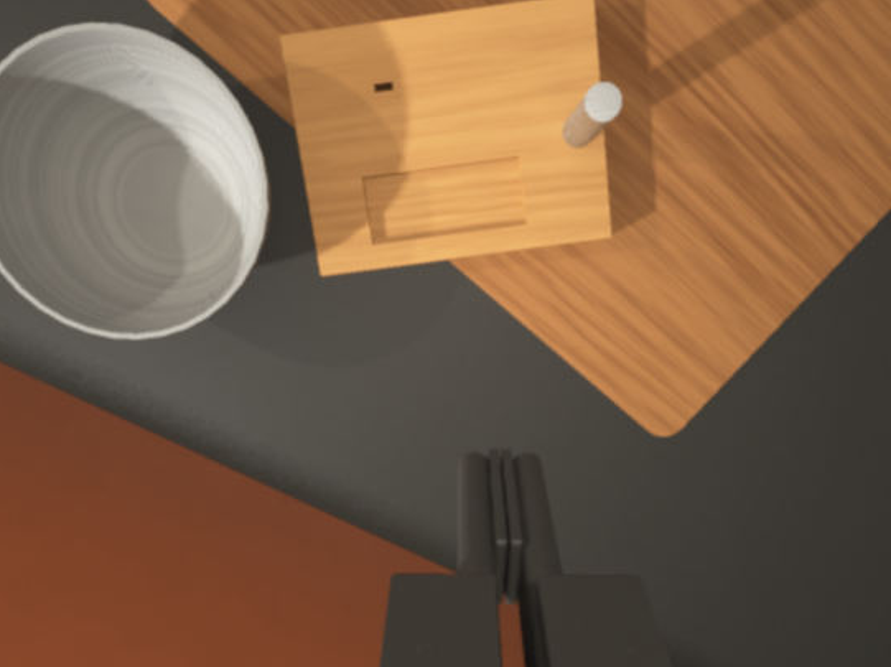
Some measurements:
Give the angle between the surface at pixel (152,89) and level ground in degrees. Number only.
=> 52
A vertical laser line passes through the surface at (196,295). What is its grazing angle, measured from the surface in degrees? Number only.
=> 37
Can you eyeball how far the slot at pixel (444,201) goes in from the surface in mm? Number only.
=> 5
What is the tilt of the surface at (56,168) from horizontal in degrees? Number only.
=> 50
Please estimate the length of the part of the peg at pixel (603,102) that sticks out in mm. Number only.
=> 56
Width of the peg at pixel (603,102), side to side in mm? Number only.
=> 19
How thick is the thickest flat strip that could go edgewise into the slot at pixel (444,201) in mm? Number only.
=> 42
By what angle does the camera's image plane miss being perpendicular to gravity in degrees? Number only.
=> 6
